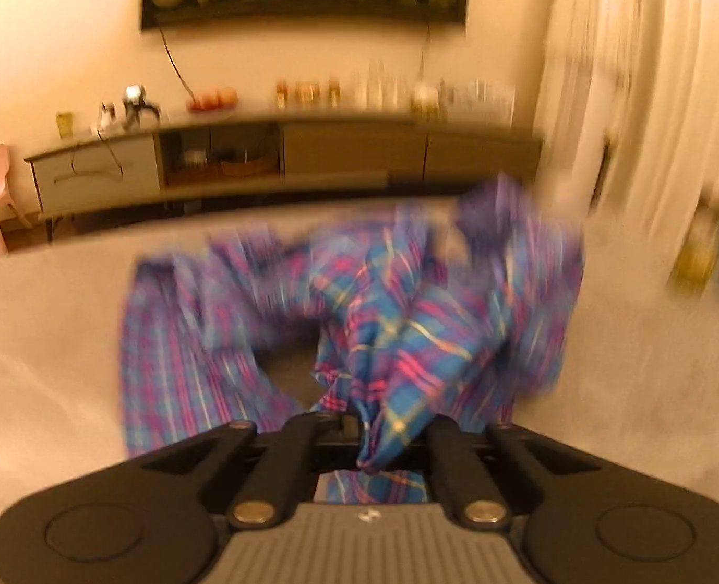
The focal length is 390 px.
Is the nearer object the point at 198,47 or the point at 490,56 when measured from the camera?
the point at 198,47

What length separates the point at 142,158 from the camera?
1.284 metres

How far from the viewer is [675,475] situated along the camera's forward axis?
17.2cm

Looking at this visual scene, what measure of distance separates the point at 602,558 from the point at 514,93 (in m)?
2.164

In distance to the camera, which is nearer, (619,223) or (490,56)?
(619,223)

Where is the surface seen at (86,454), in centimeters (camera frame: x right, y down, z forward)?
(-17.1, 9.9, 18.6)

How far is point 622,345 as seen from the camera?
0.278 m

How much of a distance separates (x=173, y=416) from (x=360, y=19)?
1850 mm

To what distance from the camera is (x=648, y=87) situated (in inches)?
50.29

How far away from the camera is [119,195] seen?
4.349 feet

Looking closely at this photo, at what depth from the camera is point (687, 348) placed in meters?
0.271

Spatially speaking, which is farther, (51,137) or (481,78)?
(481,78)

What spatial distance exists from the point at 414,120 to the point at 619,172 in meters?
1.075

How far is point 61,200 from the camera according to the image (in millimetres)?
1242

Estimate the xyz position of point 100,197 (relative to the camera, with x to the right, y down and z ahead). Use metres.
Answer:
(-1.036, -0.389, 1.298)

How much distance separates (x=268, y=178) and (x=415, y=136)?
2.024 ft

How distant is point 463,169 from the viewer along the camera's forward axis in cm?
168.6
